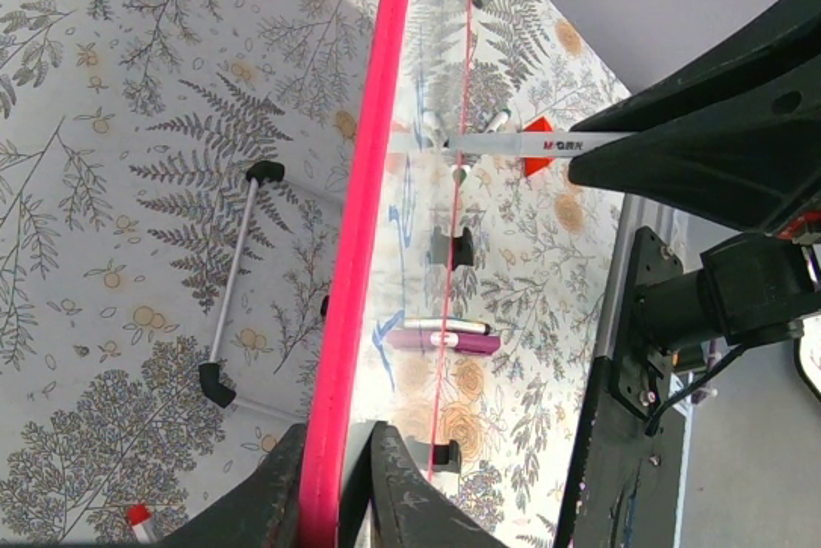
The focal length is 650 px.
Q: Which direction in the camera image, right or left, would you advise sending the gripper so it ends up nearer the marker at 138,513?
A. left B. right
A: A
Q: Someone sharing the camera's viewpoint is told to glance toward the marker at 138,513. With 12 o'clock straight ahead, should they glance nearer 3 o'clock or 9 o'clock?
A. 9 o'clock B. 3 o'clock
A: A
Q: If the gripper was sweeping leftward in the camera view to line up with the metal rod at 253,191 and stopped now, which describes its error, overshot or stopped short?
A. stopped short B. overshot
A: A
